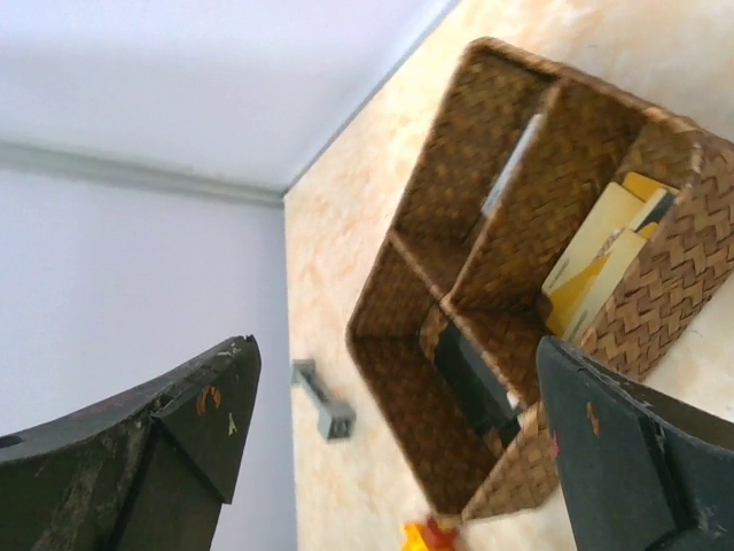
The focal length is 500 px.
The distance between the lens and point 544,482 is thirty centimetres.
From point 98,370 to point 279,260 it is thirty centimetres.
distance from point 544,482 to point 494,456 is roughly six centimetres
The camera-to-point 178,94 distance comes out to sixty-one centimetres.
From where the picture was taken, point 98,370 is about sixty-eight centimetres away.
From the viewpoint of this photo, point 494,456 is thirty-six centimetres away.
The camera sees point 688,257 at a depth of twenty-one centimetres.
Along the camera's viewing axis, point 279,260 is eighty-four centimetres out.
